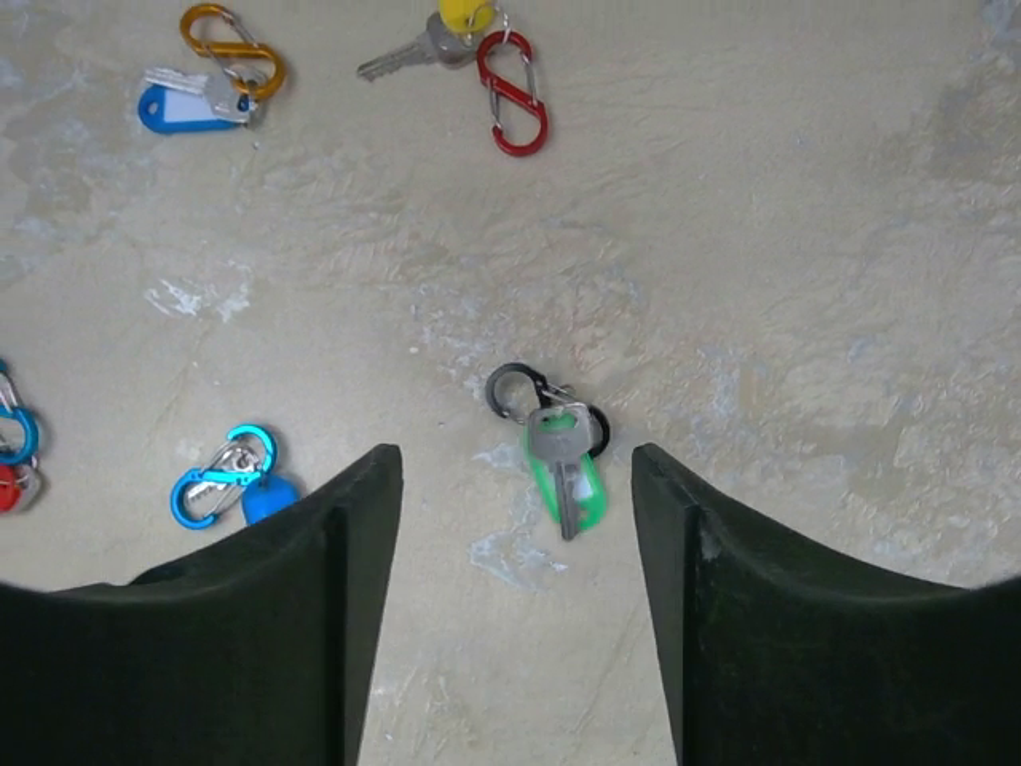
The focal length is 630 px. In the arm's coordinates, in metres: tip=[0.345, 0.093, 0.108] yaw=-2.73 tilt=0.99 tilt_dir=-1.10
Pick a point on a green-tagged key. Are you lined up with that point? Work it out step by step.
Green-tagged key: pixel (563, 476)
Going straight down, the gripper lands at: (540, 454)
Error right in the picture ≈ 0.008 m
Error up in the picture ≈ -0.008 m
Picture right, in the arm's axes = (cos(yaw), sin(yaw)) = (cos(-2.73), sin(-2.73)) = (-0.916, -0.400)
Picture up, in the arm's axes = (-sin(yaw), cos(yaw)) = (0.400, -0.916)
Move = error right × picture right + error up × picture up = 0.008 × (-0.916, -0.400) + (-0.008) × (0.400, -0.916) = (-0.011, 0.004) m
Target = tip + move = (0.345, 0.093) + (-0.011, 0.004) = (0.334, 0.097) m
Distance to move = √((-0.011)² + 0.004²) = 0.012 m
Lined up (within 0.02 m)? 0.012 < 0.02, so yes
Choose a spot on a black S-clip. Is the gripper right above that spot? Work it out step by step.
Black S-clip: pixel (514, 388)
Going straight down, the gripper lands at: (540, 454)
Error right in the picture ≈ -0.011 m
Error up in the picture ≈ 0.025 m
Picture right, in the arm's axes = (cos(yaw), sin(yaw)) = (cos(-2.73), sin(-2.73)) = (-0.916, -0.400)
Picture up, in the arm's axes = (-sin(yaw), cos(yaw)) = (0.400, -0.916)
Move = error right × picture right + error up × picture up = -0.011 × (-0.916, -0.400) + 0.025 × (0.400, -0.916) = (0.020, -0.019) m
Target = tip + move = (0.345, 0.093) + (0.020, -0.019) = (0.365, 0.074) m
Distance to move = √(0.020² + (-0.019)²) = 0.028 m
Lined up (within 0.02 m)? 0.028 ≥ 0.02, so no
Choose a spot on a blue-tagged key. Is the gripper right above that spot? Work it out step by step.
Blue-tagged key: pixel (168, 109)
Going straight down, the gripper lands at: (540, 454)
Error right in the picture ≈ -0.155 m
Error up in the picture ≈ 0.144 m
Picture right, in the arm's axes = (cos(yaw), sin(yaw)) = (cos(-2.73), sin(-2.73)) = (-0.916, -0.400)
Picture up, in the arm's axes = (-sin(yaw), cos(yaw)) = (0.400, -0.916)
Move = error right × picture right + error up × picture up = -0.155 × (-0.916, -0.400) + 0.144 × (0.400, -0.916) = (0.200, -0.070) m
Target = tip + move = (0.345, 0.093) + (0.200, -0.070) = (0.545, 0.023) m
Distance to move = √(0.200² + (-0.070)²) = 0.212 m
Lined up (within 0.02 m)? 0.212 ≥ 0.02, so no
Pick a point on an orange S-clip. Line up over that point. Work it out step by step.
Orange S-clip: pixel (230, 48)
Going straight down, the gripper lands at: (540, 454)
Error right in the picture ≈ -0.126 m
Error up in the picture ≈ 0.166 m
Picture right, in the arm's axes = (cos(yaw), sin(yaw)) = (cos(-2.73), sin(-2.73)) = (-0.916, -0.400)
Picture up, in the arm's axes = (-sin(yaw), cos(yaw)) = (0.400, -0.916)
Move = error right × picture right + error up × picture up = -0.126 × (-0.916, -0.400) + 0.166 × (0.400, -0.916) = (0.182, -0.102) m
Target = tip + move = (0.345, 0.093) + (0.182, -0.102) = (0.527, -0.009) m
Distance to move = √(0.182² + (-0.102)²) = 0.209 m
Lined up to begin with (within 0.02 m)? 0.209 ≥ 0.02, so no
